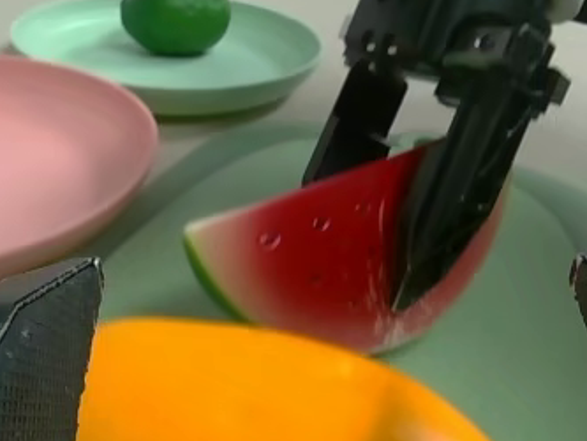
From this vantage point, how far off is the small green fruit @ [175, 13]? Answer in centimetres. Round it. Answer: 44 cm
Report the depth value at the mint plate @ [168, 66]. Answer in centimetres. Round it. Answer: 45 cm
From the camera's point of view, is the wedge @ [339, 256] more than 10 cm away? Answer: yes
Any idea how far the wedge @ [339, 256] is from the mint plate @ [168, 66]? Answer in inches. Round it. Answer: 11 in
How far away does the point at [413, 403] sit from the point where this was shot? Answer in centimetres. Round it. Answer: 13 cm
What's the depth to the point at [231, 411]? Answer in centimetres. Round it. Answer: 13 cm
